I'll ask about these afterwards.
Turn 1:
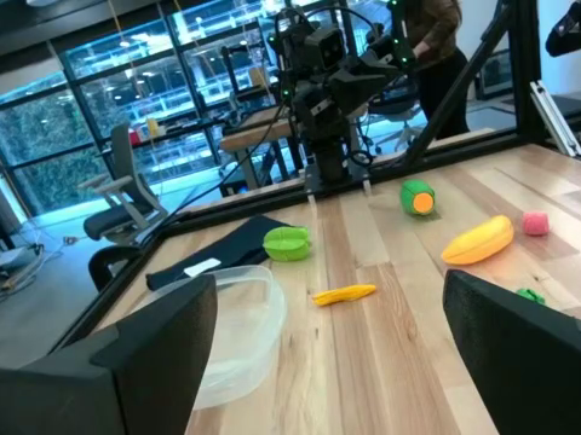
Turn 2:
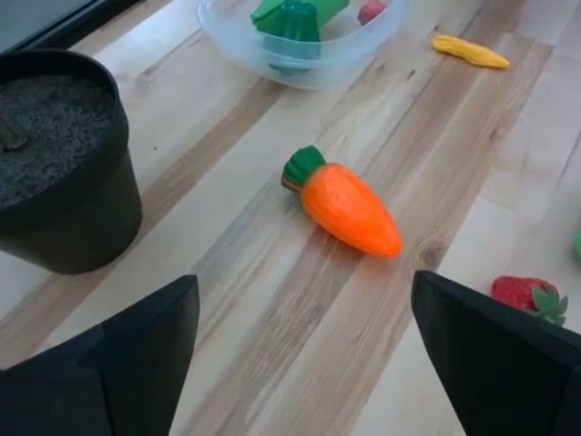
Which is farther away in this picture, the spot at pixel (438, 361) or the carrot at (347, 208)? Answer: The carrot at (347, 208).
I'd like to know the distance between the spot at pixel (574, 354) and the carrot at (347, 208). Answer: 0.18 m.
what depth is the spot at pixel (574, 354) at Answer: 0.06 m.
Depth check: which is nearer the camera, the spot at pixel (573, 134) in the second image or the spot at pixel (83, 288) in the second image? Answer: The spot at pixel (83, 288) in the second image.
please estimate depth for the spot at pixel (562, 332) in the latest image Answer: 0.07 m.
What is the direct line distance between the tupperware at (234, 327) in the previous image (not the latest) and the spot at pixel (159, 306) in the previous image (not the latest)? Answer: 0.36 m.
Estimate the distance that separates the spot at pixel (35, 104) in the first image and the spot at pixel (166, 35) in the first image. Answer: 1.58 m.
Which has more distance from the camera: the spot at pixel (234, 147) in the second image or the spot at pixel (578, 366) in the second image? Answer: The spot at pixel (234, 147) in the second image.
